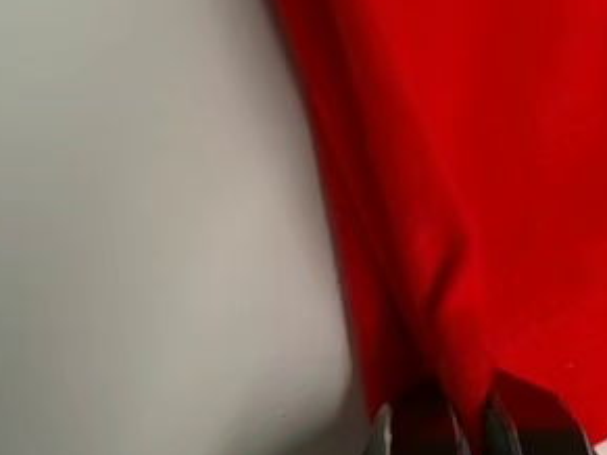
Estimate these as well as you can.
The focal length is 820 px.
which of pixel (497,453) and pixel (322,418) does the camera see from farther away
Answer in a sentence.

Pixel (322,418) is further.

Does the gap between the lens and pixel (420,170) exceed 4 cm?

yes

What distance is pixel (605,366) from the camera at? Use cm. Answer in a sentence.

Its depth is about 10.1 cm.

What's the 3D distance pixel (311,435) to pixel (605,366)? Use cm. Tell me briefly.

Roughly 3.9 cm.

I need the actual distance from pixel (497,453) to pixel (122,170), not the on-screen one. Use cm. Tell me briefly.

Around 5.4 cm.

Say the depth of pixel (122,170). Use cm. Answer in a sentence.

That's 9.9 cm.

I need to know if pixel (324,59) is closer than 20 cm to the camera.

yes

